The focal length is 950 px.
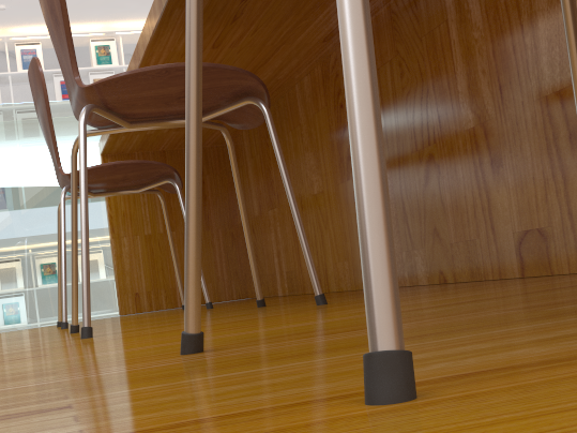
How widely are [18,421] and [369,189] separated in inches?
7.4

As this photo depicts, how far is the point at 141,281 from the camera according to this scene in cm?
328

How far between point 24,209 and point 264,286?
34.1 inches

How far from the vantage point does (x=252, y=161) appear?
3097 millimetres

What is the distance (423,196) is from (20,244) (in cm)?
183

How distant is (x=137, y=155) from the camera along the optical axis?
332cm

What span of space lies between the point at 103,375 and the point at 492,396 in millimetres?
359

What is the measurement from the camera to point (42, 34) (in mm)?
9109

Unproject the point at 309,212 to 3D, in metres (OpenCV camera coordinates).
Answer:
(0.06, -0.01, 2.54)

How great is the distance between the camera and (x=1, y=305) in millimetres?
3182

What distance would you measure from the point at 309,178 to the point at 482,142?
98 cm

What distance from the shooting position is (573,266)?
4.38 feet

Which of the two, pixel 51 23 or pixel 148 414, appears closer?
pixel 148 414

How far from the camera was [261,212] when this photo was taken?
3048 millimetres

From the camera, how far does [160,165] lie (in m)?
2.44

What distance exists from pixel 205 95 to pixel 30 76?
1096 millimetres

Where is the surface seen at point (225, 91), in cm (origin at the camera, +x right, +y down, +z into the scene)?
(-10, -20, 155)

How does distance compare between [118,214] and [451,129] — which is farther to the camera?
[118,214]

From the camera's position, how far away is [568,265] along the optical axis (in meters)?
1.35

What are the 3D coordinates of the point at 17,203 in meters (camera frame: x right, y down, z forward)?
(-0.92, -0.04, 3.24)

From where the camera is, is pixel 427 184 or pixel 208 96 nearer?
pixel 208 96

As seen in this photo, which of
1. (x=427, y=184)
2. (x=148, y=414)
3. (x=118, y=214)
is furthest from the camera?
(x=118, y=214)

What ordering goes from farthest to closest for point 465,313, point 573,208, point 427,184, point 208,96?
point 427,184, point 208,96, point 573,208, point 465,313
